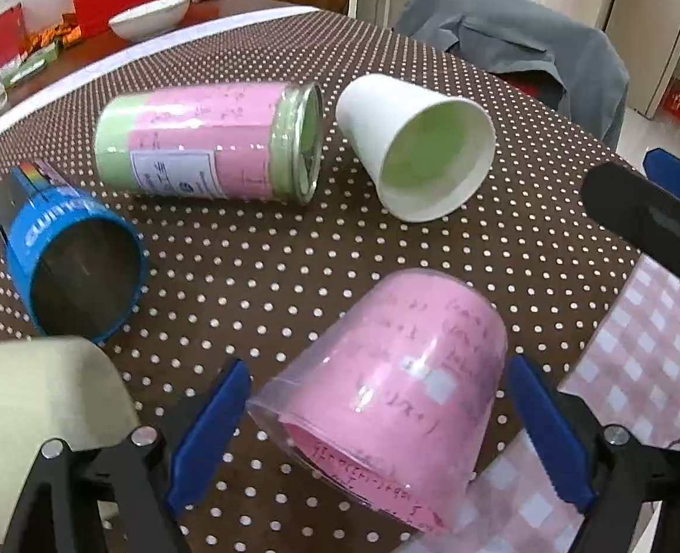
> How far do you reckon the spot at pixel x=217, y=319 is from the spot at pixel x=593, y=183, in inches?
6.3 inches
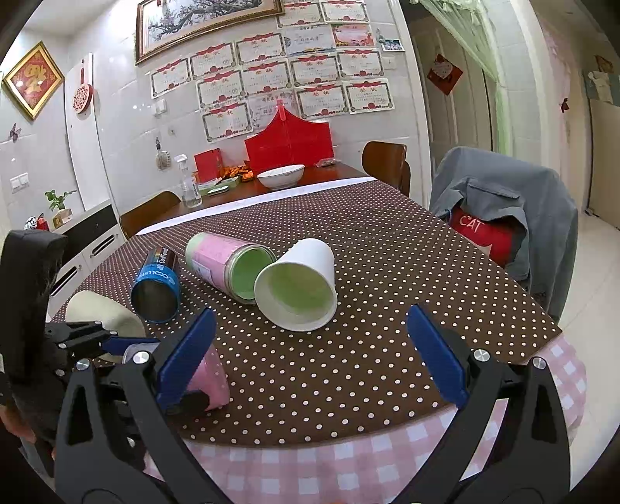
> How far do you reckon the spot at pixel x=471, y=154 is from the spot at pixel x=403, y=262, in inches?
19.4 inches
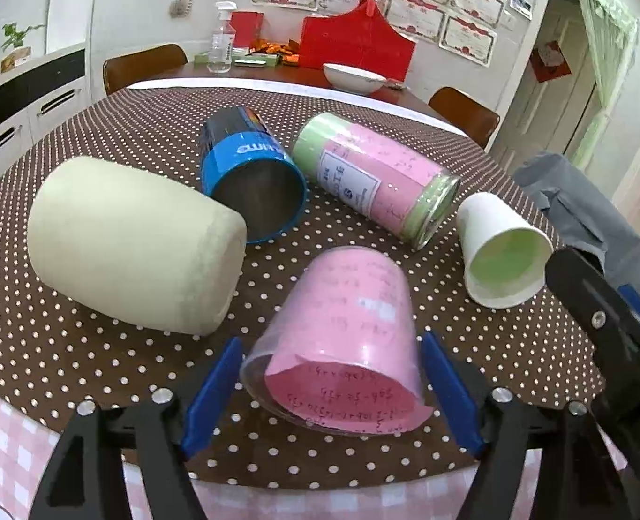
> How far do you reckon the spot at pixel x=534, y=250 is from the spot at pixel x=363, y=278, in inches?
6.1 inches
